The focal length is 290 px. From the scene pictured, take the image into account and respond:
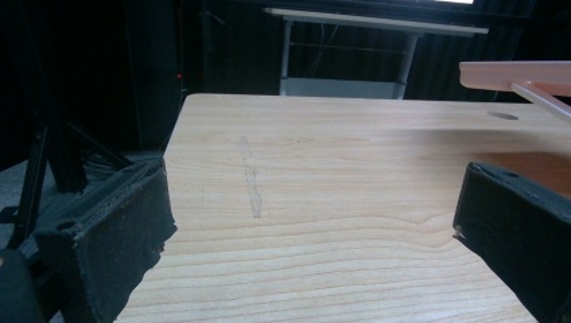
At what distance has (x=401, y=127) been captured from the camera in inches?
16.84

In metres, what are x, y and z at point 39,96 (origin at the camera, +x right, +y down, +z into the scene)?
(-0.704, -0.188, 0.830)

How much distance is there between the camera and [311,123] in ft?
1.369

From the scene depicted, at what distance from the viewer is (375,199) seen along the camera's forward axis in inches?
10.19

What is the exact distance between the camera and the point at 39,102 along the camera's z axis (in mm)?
837

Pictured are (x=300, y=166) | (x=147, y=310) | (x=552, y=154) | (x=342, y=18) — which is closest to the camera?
(x=147, y=310)

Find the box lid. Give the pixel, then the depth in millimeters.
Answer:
(519,70), 351 millimeters

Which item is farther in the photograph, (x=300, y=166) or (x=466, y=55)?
(x=466, y=55)

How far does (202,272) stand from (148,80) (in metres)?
1.272

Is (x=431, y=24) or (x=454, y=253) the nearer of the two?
(x=454, y=253)

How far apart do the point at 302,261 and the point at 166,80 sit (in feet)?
4.166

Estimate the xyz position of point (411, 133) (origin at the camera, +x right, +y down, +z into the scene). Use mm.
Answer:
(177, -39, 410)

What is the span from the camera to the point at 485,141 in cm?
40.2

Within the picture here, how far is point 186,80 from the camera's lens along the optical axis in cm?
127.4

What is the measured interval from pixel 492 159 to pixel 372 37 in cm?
111.1

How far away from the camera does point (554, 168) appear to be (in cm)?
33.9

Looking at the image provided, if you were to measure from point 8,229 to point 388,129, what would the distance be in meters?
1.189

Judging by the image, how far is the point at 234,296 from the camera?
16.4cm
